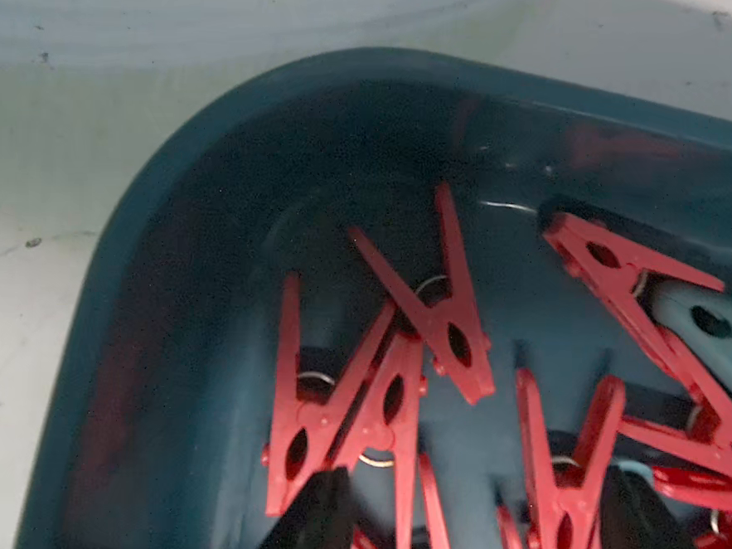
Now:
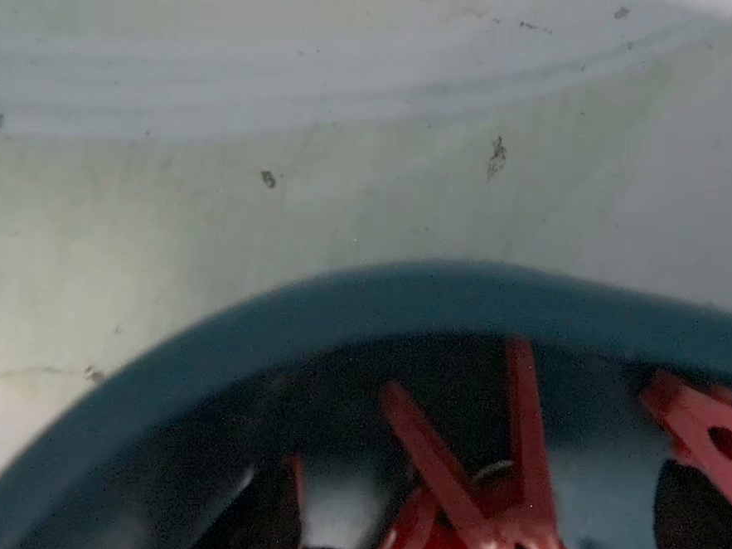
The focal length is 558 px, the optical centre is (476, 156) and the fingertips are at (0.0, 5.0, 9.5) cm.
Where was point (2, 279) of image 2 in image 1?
[50, 168]
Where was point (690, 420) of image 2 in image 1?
[573, 237]
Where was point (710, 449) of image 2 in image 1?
[589, 257]
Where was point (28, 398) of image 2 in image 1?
[72, 254]
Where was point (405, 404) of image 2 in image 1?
[365, 238]
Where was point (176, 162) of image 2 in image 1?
[175, 82]
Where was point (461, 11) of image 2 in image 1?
out of view
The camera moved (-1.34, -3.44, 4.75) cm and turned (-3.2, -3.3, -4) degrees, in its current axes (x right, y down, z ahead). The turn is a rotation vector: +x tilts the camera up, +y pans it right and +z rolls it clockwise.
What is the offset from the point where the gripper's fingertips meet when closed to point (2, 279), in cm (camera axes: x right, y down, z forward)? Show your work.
Same point in image 1: (50, 168)
Lens distortion: small
Corrected for the turn = (50, 168) rotated by (3.2, 3.3, 4) degrees = (99, 109)
Shift in y = 109 - 279 = -170 px
Pixels from centre = 109 - 156 = -47 px
Depth = (focal length · move down - pixels from centre · move ahead) / shift = (558 · (-3.44) - (-47) · 4.75) / (-170) = (-1919.52 - (-223.25)) / (-170) = -1696.27 / (-170) = 10.0 cm
Right of the camera ≈ -8.5 cm
Down from the camera ≈ 2.0 cm
Offset = (right, down, depth) - fingertips = (-8.5, 2.0, 10.0) - (0.0, 5.0, 9.5) = (-8.5, -3.0, 0.5) cm
Is that point where the fingertips would close? no
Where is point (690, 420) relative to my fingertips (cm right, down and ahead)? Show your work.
Same point in image 1: (573, 237)
Lens distortion: small
Corrected for the turn = (573, 237) rotated by (3.2, 3.3, 4) degrees = (601, 214)
Shift in y = 214 - 420 = -206 px
Pixels from centre = 214 - 156 = 58 px
Depth = (focal length · move down - pixels from centre · move ahead) / shift = (558 · (-3.44) - 58 · 4.75) / (-206) = (-1919.52 - 275.5) / (-206) = -2195.02 / (-206) = 10.7 cm
Right of the camera ≈ 4.1 cm
Down from the camera ≈ 4.7 cm
Offset = (right, down, depth) - fingertips = (4.1, 4.7, 10.7) - (0.0, 5.0, 9.5) = (4.1, -0.3, 1.2) cm
Is that point where the fingertips would close? maybe
